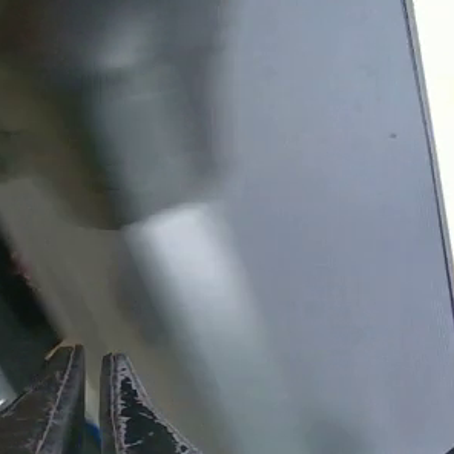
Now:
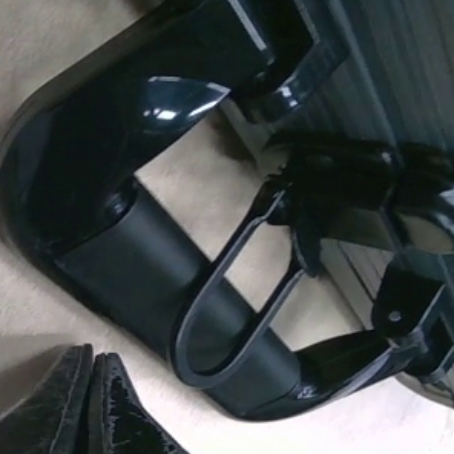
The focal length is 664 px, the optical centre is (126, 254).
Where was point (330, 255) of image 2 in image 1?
out of view
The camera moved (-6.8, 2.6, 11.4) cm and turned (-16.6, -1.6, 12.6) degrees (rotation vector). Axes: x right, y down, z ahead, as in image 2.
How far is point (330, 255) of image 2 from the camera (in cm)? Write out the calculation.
Same point in image 1: out of view, so can't triangulate
Depth ≈ 19.4 cm
